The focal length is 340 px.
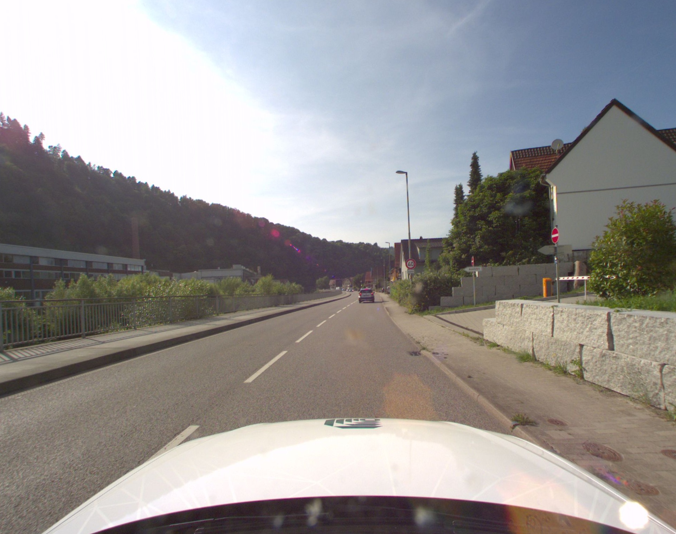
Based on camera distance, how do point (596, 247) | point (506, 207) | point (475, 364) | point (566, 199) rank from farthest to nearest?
1. point (506, 207)
2. point (566, 199)
3. point (596, 247)
4. point (475, 364)

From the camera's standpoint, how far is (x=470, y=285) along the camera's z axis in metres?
17.8

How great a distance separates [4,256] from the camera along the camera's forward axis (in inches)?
2270

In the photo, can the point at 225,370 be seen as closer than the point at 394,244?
Yes

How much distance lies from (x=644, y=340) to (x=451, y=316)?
11.7 metres

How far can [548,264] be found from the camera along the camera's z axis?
17.0 meters

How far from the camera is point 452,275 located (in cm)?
1880

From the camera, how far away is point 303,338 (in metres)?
11.0

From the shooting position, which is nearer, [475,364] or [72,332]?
[475,364]

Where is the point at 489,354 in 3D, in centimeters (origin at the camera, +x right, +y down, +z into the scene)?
(317, 181, 690)

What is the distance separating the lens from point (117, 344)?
9.13 m

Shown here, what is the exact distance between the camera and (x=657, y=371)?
141 inches

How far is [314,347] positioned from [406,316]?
10076mm

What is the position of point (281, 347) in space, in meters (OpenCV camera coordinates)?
(-1.51, 2.17, 9.17)

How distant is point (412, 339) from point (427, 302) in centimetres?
906

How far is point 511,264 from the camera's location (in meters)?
18.6

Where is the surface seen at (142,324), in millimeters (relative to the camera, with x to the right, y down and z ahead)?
(-7674, 2266, 13570)

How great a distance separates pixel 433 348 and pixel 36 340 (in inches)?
412

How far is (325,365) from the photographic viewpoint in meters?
6.86

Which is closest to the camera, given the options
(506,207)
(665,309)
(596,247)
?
(665,309)

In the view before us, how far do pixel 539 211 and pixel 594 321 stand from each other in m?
17.1

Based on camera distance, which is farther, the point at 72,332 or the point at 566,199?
the point at 566,199

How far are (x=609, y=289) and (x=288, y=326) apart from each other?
11.3 m
